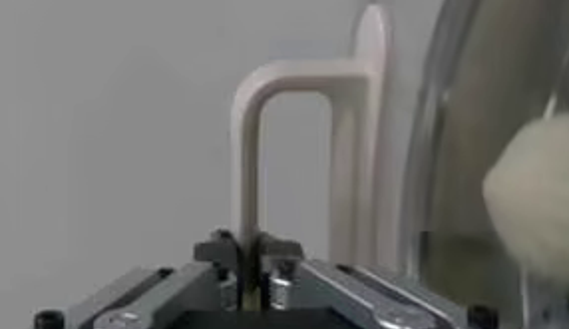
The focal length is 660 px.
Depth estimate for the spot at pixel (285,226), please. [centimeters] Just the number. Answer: 60.4
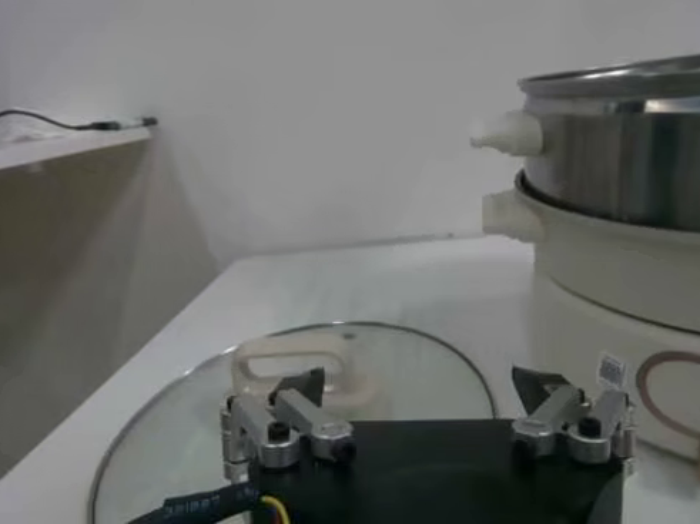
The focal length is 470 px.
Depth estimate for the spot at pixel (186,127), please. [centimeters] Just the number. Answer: 71.7
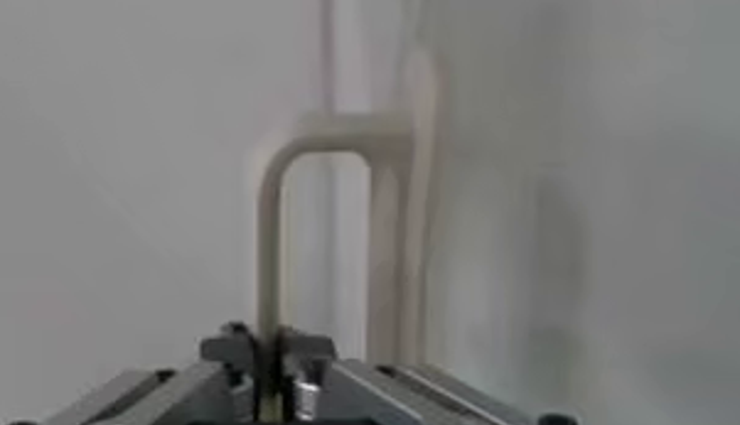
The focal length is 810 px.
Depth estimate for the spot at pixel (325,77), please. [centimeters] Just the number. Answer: 59.2
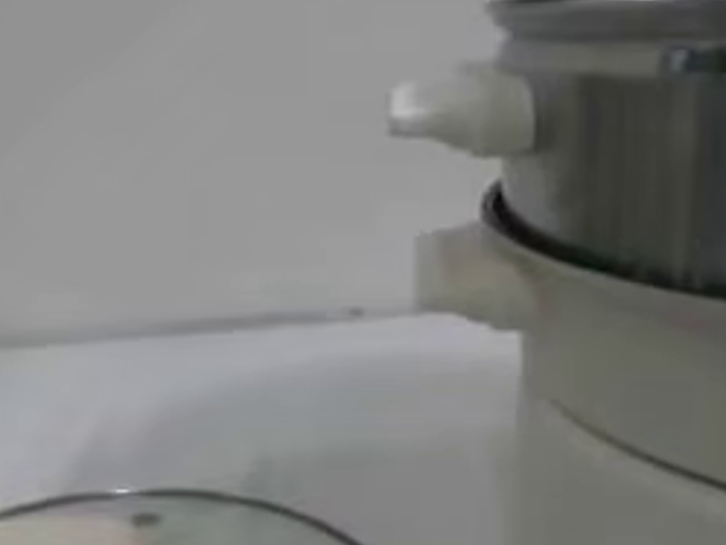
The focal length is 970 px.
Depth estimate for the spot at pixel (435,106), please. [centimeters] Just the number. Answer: 32.2
